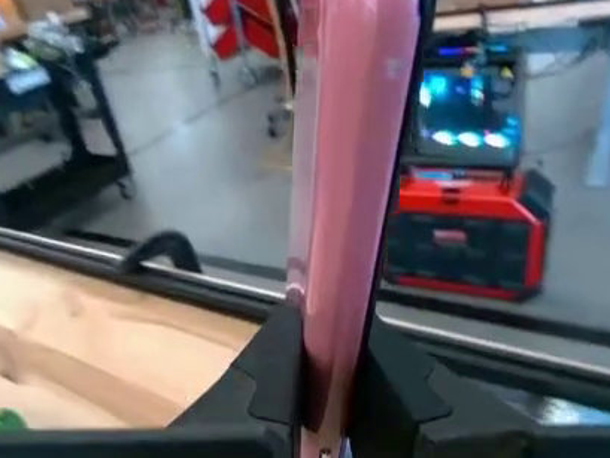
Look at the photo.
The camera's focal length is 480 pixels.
Input: Going by depth from the camera, is pixel (454, 348) the nearer one relative to pixel (495, 140)? (yes/no)
Output: yes
Input: how far away is pixel (454, 348) from pixel (495, 140)
Round it.
Output: 230 centimeters
Input: Checking: how far is pixel (300, 321) from my camera right now? Round it.
Output: 9 centimeters
Input: Distance of pixel (480, 29) from the lens? Round it.
Output: 219 centimeters
Input: Tell me which of pixel (154, 324) and pixel (136, 455) sits nearer to the lens.
Output: pixel (136, 455)
Input: How far does pixel (266, 206) lie from the point of view of this shot? Round it.
Output: 260 centimeters
